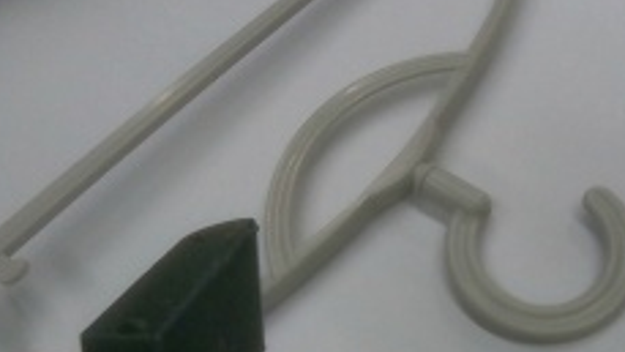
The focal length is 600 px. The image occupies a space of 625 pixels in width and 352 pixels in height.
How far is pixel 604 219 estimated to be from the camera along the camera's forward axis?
0.192m

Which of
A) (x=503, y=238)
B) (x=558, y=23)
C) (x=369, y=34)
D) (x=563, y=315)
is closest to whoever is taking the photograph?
(x=563, y=315)

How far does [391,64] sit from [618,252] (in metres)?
0.127

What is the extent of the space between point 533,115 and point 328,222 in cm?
9.2

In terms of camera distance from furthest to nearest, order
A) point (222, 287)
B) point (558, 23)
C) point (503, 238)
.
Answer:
point (558, 23) → point (503, 238) → point (222, 287)

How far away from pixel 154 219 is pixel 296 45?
10.3 centimetres

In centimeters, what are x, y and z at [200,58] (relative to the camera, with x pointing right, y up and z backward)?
(-5.0, 5.4, -29.3)

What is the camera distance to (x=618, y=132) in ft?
0.703

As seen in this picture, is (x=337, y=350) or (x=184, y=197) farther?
(x=184, y=197)

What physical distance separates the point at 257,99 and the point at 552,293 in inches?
5.90

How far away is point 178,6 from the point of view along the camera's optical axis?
0.319m

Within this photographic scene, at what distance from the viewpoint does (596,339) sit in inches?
6.80

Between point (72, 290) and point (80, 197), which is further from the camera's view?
point (80, 197)

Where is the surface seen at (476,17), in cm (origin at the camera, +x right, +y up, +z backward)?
(7.5, 7.3, -26.9)

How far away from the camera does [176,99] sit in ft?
0.866

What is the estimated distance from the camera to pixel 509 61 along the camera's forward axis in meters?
0.248

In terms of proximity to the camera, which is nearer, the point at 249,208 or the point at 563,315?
the point at 563,315

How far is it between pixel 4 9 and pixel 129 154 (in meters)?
0.141

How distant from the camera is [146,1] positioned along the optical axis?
0.328 m

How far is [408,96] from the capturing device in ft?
0.819

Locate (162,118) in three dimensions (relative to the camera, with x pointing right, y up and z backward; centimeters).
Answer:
(-6.0, 2.3, -26.1)

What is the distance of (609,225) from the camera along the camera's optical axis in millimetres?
191

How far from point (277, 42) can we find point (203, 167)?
2.93 inches
